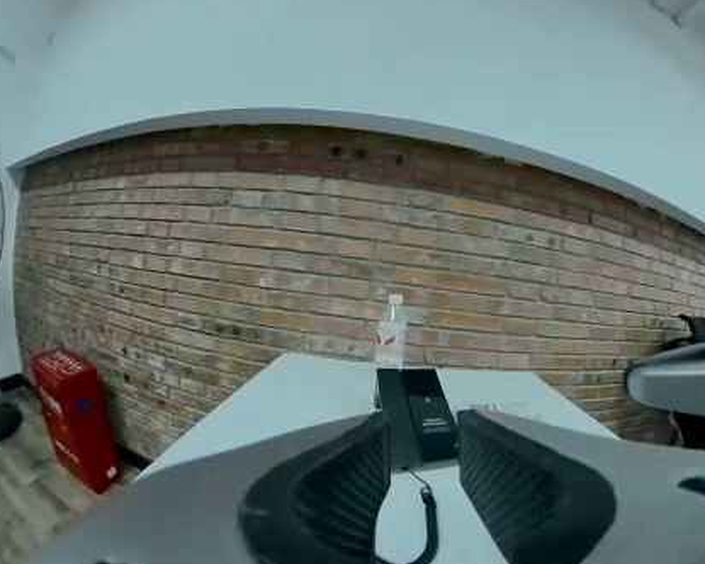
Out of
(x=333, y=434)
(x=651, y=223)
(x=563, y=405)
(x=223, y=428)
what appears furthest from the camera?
(x=651, y=223)

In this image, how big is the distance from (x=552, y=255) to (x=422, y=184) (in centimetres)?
49.0

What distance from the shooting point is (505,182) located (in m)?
0.682

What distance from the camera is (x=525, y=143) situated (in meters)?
0.541

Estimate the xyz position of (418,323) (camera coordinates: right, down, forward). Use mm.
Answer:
(194, 125, 739)

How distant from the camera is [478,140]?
1.951 ft

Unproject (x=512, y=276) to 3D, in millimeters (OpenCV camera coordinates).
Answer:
(488, -21, 689)

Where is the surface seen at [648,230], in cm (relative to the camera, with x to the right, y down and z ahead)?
(113.5, -22.7, 57.8)

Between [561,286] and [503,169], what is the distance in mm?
439

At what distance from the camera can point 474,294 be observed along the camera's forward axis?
2.329 feet

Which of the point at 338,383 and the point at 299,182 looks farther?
the point at 299,182

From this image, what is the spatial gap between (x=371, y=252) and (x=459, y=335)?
36.9 centimetres

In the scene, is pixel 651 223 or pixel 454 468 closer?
pixel 454 468

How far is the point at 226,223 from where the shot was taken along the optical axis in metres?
0.827

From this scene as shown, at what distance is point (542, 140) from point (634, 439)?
4.556ft

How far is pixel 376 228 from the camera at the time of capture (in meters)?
0.751

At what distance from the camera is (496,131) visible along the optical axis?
55.4 centimetres

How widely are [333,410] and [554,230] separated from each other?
0.834 metres

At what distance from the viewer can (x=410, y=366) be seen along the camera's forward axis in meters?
0.747

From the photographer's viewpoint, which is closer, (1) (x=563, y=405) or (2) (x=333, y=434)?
(2) (x=333, y=434)

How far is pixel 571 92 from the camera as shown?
1.631 ft

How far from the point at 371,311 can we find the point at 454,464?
0.494 m

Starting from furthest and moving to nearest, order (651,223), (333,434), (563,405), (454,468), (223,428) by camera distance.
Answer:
(651,223) > (563,405) > (223,428) > (454,468) > (333,434)
